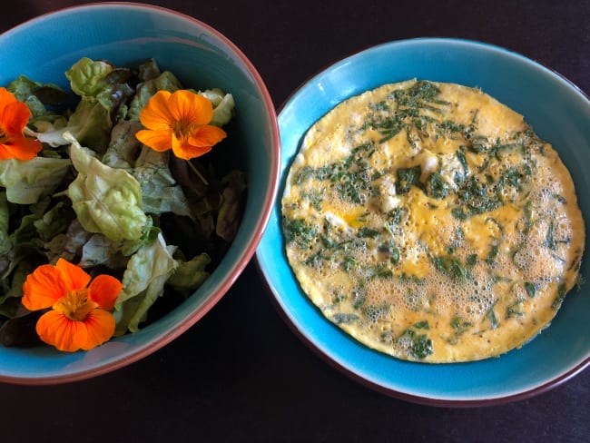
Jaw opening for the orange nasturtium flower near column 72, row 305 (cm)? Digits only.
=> 5.3
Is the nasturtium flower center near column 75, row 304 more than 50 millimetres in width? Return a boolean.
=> false
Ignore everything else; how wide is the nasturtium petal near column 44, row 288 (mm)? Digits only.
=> 26
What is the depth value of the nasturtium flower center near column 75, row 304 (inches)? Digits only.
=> 14.7
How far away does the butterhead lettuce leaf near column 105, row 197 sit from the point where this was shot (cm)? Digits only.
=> 37.3
